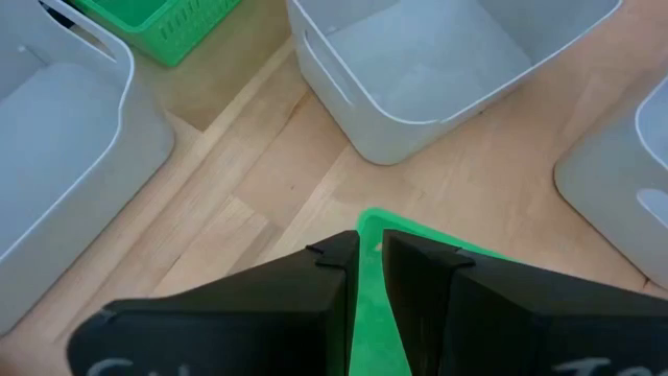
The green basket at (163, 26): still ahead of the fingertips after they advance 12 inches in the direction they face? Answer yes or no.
No.

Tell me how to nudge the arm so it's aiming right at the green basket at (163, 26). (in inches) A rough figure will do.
5 inches to the left / 3 inches up.

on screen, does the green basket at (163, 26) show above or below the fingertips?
Above.

